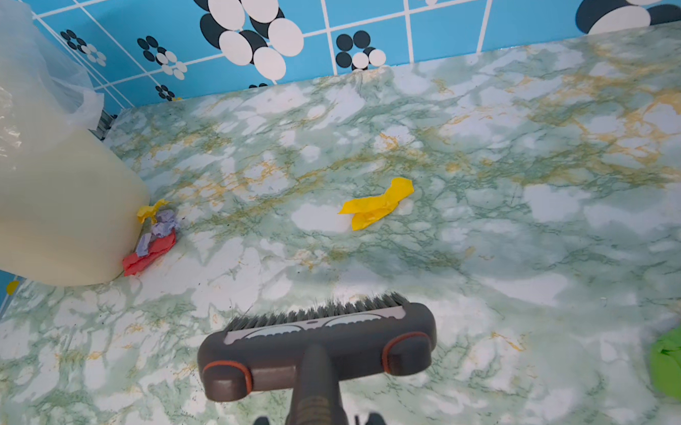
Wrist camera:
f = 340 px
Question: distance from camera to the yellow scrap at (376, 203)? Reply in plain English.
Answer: 401 mm, roughly.

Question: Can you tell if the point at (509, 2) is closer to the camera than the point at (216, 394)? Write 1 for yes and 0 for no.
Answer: 0

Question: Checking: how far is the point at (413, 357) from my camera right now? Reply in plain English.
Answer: 176 mm.

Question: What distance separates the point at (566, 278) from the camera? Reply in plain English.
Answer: 318 mm from the camera.

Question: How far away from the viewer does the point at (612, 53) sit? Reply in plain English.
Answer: Close to 424 mm.

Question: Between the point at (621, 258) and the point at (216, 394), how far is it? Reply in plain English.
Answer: Looks like 343 mm.

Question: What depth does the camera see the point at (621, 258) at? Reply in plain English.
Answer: The camera is 315 mm from the point at (621, 258).

